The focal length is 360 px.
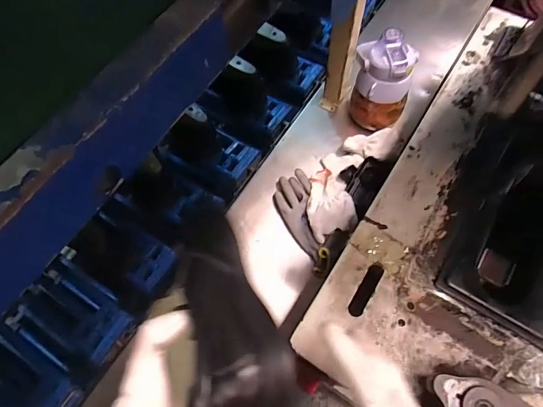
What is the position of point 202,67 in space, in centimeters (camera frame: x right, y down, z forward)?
(-7.2, -14.2, 37.6)

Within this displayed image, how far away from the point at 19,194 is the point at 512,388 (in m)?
0.553

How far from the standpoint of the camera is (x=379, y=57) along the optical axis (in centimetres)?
64.9

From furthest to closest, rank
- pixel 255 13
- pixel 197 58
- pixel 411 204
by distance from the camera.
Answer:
pixel 411 204 → pixel 255 13 → pixel 197 58

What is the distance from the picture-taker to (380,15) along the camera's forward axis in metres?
0.941

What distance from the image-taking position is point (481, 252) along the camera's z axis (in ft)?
1.710

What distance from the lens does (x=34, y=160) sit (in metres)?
0.281

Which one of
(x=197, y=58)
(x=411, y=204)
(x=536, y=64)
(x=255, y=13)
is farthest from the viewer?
(x=411, y=204)

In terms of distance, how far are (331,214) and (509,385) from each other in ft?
1.111

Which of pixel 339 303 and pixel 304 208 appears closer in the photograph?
pixel 339 303

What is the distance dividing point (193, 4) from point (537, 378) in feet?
1.875

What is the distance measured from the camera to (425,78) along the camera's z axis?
2.842 ft

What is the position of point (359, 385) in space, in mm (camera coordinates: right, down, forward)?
(67, 137, 273)

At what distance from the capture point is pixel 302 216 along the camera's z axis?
67.8 cm

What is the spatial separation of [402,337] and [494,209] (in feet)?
0.783

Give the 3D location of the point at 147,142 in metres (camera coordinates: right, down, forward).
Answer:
(-0.123, -0.060, 0.359)

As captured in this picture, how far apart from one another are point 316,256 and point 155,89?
16.57 inches

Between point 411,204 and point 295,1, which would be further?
point 295,1

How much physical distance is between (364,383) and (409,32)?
0.899 metres

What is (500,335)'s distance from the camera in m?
0.456

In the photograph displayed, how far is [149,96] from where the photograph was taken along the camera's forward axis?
1.078 feet

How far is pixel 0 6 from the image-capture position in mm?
615

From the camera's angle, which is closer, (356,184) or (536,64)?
(536,64)
